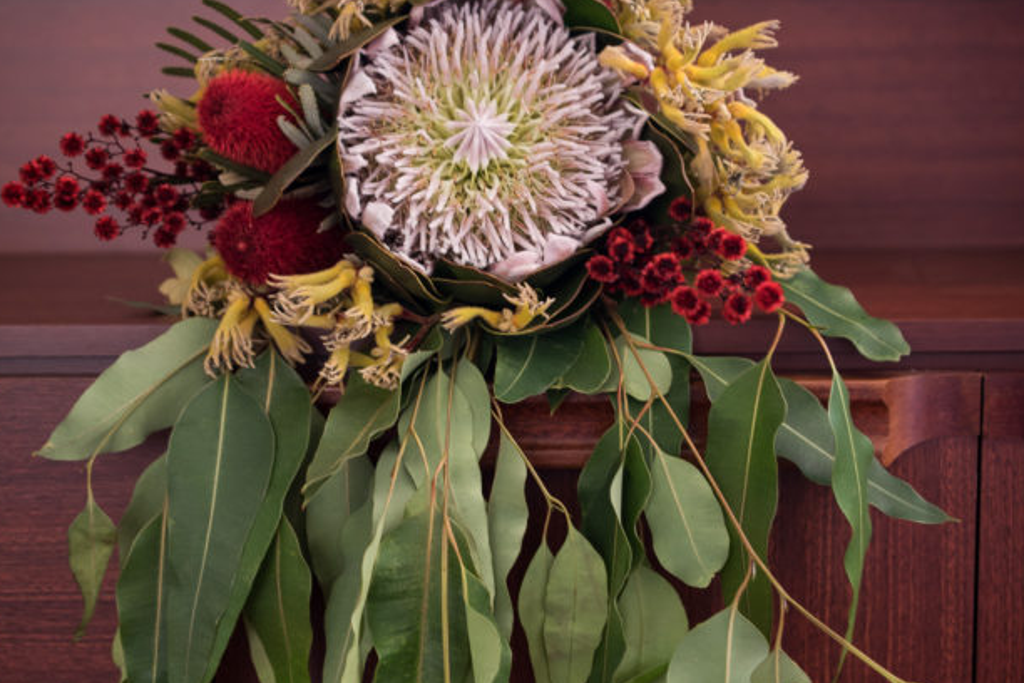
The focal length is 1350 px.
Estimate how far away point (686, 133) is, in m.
0.628
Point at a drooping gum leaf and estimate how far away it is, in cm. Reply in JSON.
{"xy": [211, 529], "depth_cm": 62.8}
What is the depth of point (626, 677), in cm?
63.1
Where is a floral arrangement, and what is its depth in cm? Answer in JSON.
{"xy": [404, 350], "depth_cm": 62.5}
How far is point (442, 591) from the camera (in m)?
0.586
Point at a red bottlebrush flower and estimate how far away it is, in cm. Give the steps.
Pixel: (275, 240)
Opposite edges: (211, 243), (343, 236)
Apparent size = sqrt((343 - 211)**2 + (243 - 236)**2) = 132 px
Physical size ~ 6.2 cm
Distance from the camera = focal length * physical size / apparent size = 1350 * 6.2 / 132 = 63.4 cm
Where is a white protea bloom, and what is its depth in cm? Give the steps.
Pixel: (489, 136)
Opposite edges: (338, 107), (661, 163)
Apparent size = sqrt((661 - 338)**2 + (163 - 107)**2) = 328 px
Physical size ~ 15.0 cm
Distance from the camera = focal length * physical size / apparent size = 1350 * 15.0 / 328 = 61.7 cm
